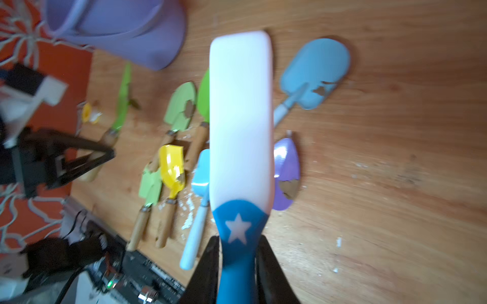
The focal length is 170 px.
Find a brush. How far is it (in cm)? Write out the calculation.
Location: (241, 105)
Edges: (210, 167), (274, 167)
Size in the image = 274 - 210 = 64 px
True size ≈ 2.8 cm
Distance from the camera = focal length * true size / size in the image = 170 * 2.8 / 64 = 7.4 cm
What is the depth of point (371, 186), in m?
0.21
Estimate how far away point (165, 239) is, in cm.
34.5
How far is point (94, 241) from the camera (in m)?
0.46
